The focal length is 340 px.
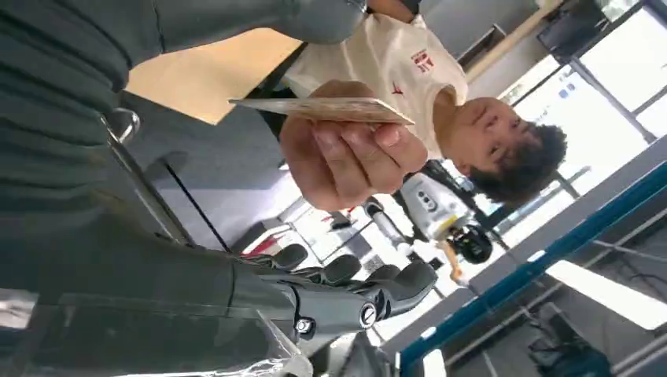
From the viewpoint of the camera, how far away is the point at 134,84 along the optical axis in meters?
0.480

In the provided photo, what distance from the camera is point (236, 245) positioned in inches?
216.16
